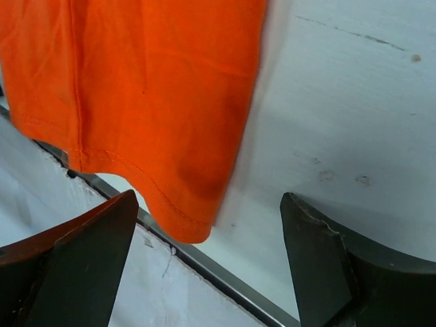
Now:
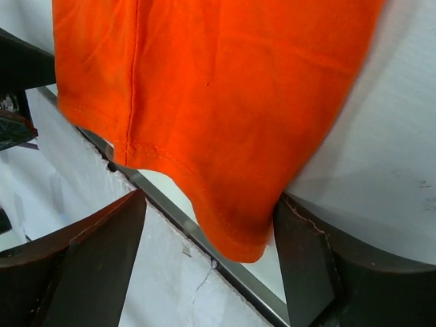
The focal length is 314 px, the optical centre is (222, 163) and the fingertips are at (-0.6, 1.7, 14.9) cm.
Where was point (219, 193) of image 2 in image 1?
[169, 186]
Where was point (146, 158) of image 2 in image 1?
[99, 163]
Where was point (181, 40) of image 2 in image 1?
[115, 56]
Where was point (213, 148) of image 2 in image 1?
[157, 147]
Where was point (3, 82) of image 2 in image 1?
out of view
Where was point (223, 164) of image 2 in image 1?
[168, 161]
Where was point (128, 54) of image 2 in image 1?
[70, 70]
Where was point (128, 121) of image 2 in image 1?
[78, 130]
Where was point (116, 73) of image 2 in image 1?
[62, 87]
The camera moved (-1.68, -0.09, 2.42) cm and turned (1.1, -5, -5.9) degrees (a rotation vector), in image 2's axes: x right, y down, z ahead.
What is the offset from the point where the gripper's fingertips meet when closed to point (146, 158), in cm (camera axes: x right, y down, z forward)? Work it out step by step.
In image 1: (99, 163)
Lens distortion: small
Without the rotation = (99, 163) rotated by (-1.1, 5, 5.9) degrees = (130, 158)
Shift in x = 130 - 146 = -16 px
Pixels from centre = 130 - 222 = -92 px
Depth = (focal length · move right - pixels from centre · move ahead) / shift = (314 · (-1.68) - (-92) · 2.42) / (-16) = (-527.52 - (-222.64)) / (-16) = -304.88 / (-16) = 19.1 cm
Right of the camera = (x - centre x) · depth / focal length = (146 - 222) · 19.1 / 314 = -4.6 cm
Down from the camera = (y - centre y) · depth / focal length = (158 - 163) · 19.1 / 314 = -0.3 cm
From the fingertips = (right, down, depth) - fingertips = (-4.6, -0.3, 19.1) - (-0.6, 1.7, 14.9) = (-4.0, -2.0, 4.2) cm
Is that point where the fingertips would close? no
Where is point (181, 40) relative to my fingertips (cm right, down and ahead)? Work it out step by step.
In image 1: (115, 56)
Lens distortion: small
Without the rotation = (115, 56) rotated by (-1.1, 5, 5.9) degrees = (156, 56)
Shift in x = 156 - 181 = -25 px
Pixels from centre = 156 - 222 = -66 px
Depth = (focal length · move right - pixels from centre · move ahead) / shift = (314 · (-1.68) - (-66) · 2.42) / (-25) = (-527.52 - (-159.72)) / (-25) = -367.8 / (-25) = 14.7 cm
Right of the camera = (x - centre x) · depth / focal length = (181 - 222) · 14.7 / 314 = -1.9 cm
Down from the camera = (y - centre y) · depth / focal length = (40 - 163) · 14.7 / 314 = -5.8 cm
From the fingertips = (right, down, depth) - fingertips = (-1.9, -5.8, 14.7) - (-0.6, 1.7, 14.9) = (-1.3, -7.5, -0.2) cm
Is that point where the fingertips would close? no
